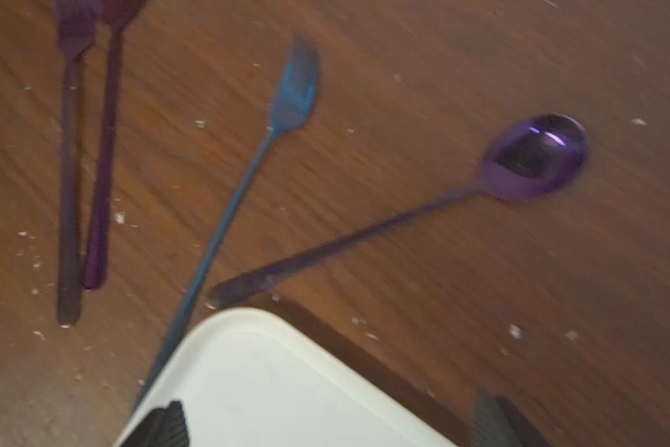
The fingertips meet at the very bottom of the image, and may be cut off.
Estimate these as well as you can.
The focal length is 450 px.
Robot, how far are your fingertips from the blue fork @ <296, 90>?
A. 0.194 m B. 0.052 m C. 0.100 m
A
